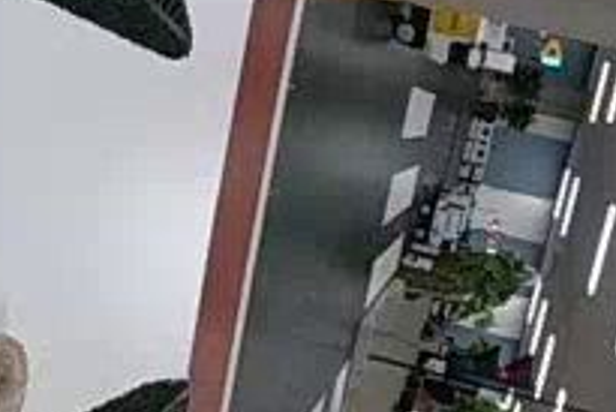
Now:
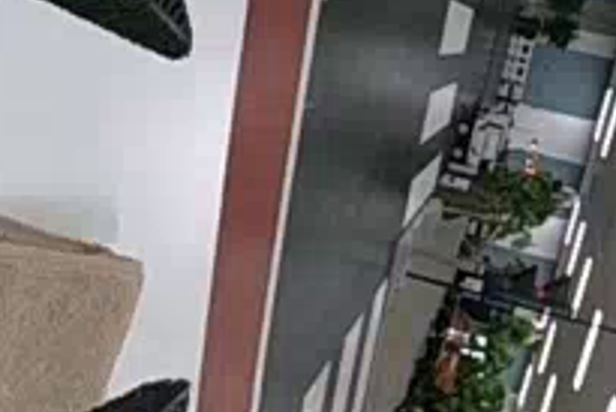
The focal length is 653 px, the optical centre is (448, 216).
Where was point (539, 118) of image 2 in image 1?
[500, 199]
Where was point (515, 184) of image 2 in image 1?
[477, 264]
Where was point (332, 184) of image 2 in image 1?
[294, 266]
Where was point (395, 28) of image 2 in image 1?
[358, 114]
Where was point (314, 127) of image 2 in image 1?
[278, 210]
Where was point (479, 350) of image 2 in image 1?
out of view
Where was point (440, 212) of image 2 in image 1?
[402, 292]
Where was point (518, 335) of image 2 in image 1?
out of view
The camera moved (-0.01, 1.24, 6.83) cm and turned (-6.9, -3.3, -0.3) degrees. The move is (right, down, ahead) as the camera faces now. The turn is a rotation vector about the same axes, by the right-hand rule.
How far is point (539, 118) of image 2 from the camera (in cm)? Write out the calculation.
In image 1: (500, 199)
Lens distortion: small
With the camera's turn undone = (500, 199) rotated by (6.9, 3.3, 0.3) degrees = (539, 120)
Parallax in y = 120 - 118 = 2 px, too small to triangulate
Depth by eye ≈ 1417.7 cm
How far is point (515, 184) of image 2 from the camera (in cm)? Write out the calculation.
In image 1: (477, 264)
Lens distortion: small
With the camera's turn undone = (477, 264) rotated by (6.9, 3.3, 0.3) degrees = (515, 186)
Parallax in y = 186 - 184 = 2 px, too small to triangulate
Depth by eye ≈ 953.0 cm
